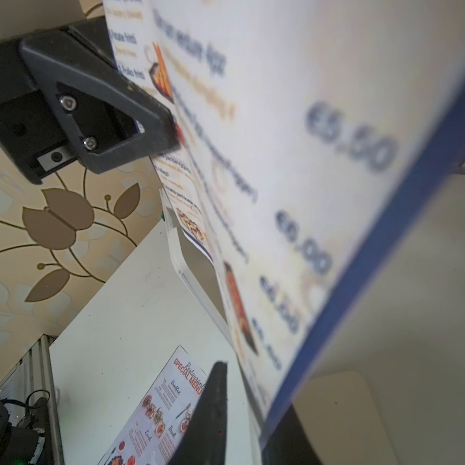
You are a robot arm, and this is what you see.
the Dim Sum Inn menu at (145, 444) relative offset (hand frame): 15 cm to the left, 36 cm down and 15 cm forward
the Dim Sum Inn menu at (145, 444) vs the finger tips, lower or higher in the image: lower
